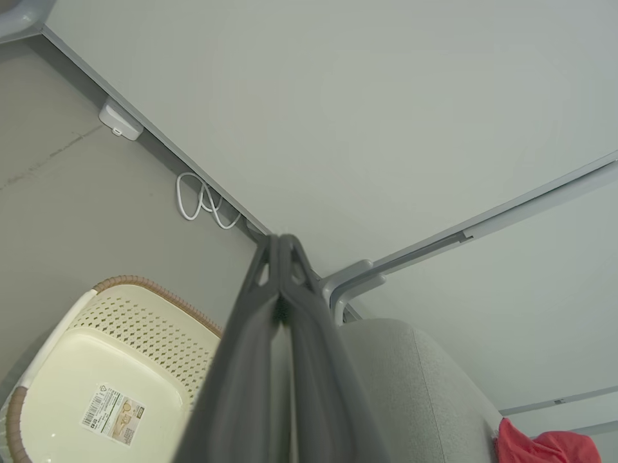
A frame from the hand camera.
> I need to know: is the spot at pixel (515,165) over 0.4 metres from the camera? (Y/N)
Y
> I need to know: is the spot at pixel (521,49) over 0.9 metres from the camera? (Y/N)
N
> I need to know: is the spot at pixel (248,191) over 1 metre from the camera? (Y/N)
N
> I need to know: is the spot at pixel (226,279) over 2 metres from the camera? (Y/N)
N
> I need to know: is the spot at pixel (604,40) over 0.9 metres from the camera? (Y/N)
N
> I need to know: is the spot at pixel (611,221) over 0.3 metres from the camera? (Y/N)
Y
